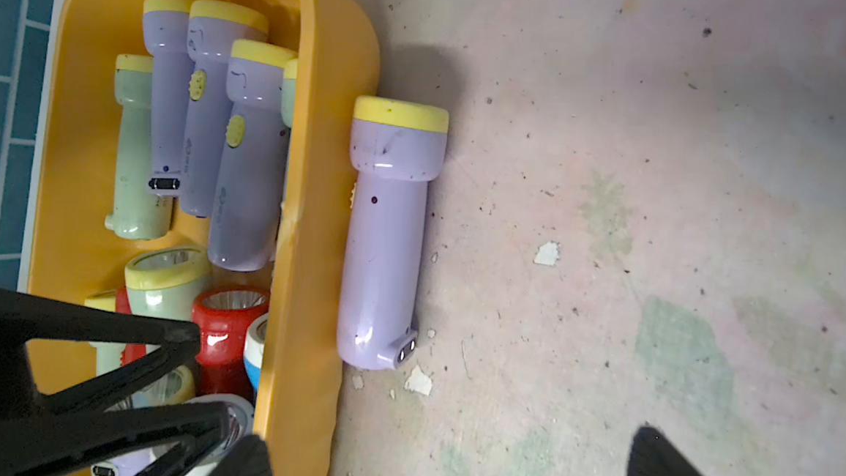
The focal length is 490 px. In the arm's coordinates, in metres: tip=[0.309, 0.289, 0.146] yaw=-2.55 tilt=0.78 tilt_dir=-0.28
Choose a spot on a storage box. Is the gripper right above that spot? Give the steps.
Storage box: pixel (312, 170)
Going straight down, the gripper lands at: (612, 330)
Error right in the image ≈ -0.107 m
Error up in the image ≈ 0.062 m
Image right, in the arm's axes = (cos(yaw), sin(yaw)) = (cos(-2.55), sin(-2.55)) = (-0.830, -0.558)
Image up, in the arm's axes = (-sin(yaw), cos(yaw)) = (0.558, -0.830)
Move = error right × image right + error up × image up = -0.107 × (-0.830, -0.558) + 0.062 × (0.558, -0.830) = (0.123, 0.008) m
Goal = tip + move = (0.309, 0.289) + (0.123, 0.008) = (0.432, 0.297) m
Distance to move = √(0.123² + 0.008²) = 0.123 m
Lined up (within 0.02 m)? 0.123 ≥ 0.02, so no
